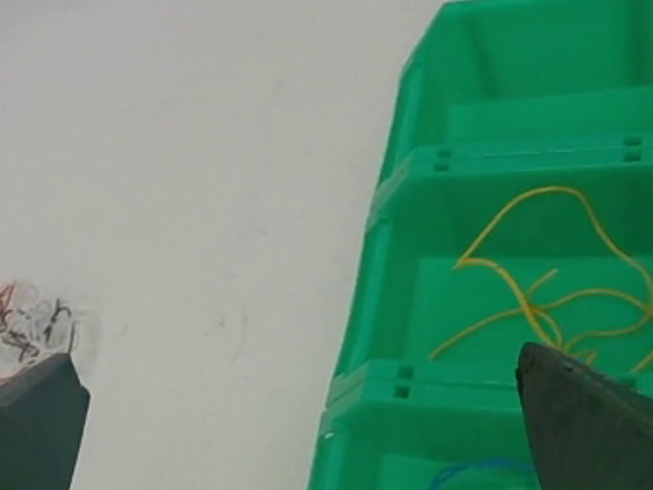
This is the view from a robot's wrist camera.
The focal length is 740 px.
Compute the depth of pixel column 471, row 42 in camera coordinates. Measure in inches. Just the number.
17.9
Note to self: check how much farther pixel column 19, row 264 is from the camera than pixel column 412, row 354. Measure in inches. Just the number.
6.7
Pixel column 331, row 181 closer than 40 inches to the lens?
yes
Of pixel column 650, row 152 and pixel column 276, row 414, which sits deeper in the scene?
pixel column 276, row 414
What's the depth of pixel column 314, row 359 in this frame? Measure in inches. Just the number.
17.0
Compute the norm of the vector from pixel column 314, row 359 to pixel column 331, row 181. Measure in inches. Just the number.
5.2
